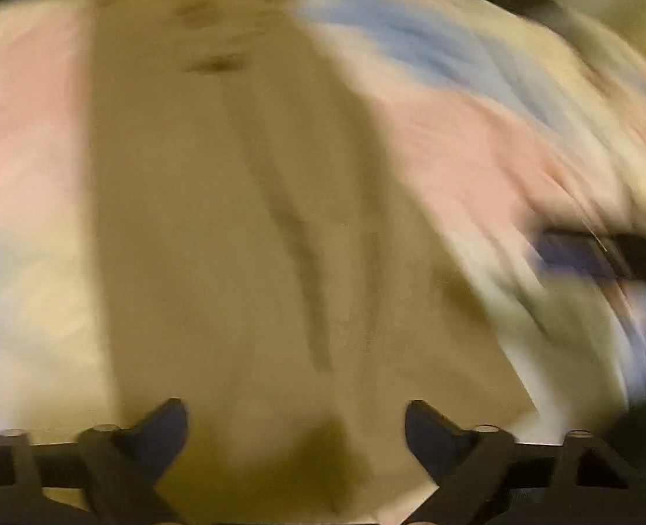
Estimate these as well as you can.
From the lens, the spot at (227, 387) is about 21 centimeters away.
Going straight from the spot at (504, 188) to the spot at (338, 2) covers 35 centimeters.
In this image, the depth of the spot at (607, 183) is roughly 50 centimeters.
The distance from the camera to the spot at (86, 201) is 25 centimeters.
